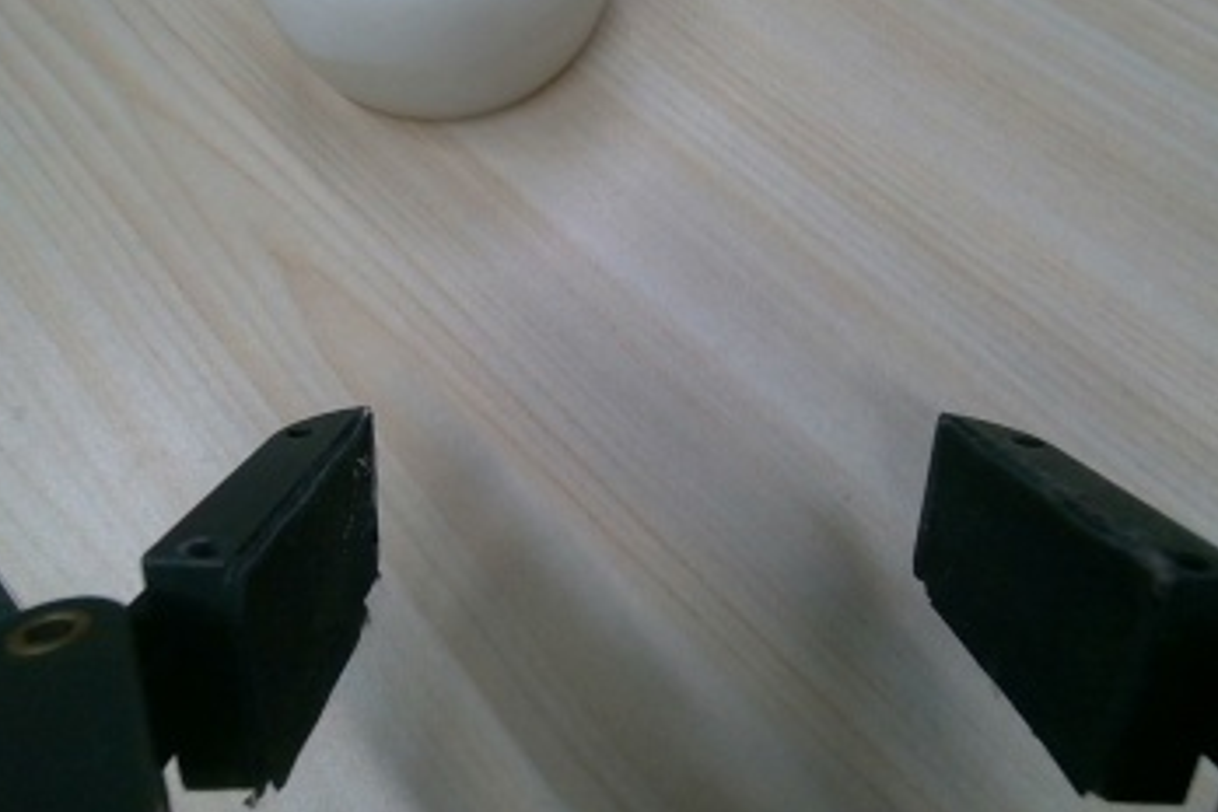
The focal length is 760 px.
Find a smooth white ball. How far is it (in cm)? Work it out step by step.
Position in the image: (432, 47)
Endpoints: (295, 47), (579, 47)
Span in the image = 579 - 295 = 284 px
Physical span ≈ 5.0 cm
Distance from the camera = focal length · physical span / span in the image = 760 · 5.0 / 284 = 13.4 cm
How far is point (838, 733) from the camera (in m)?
0.109
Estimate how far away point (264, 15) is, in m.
0.157
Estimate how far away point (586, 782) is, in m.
0.110
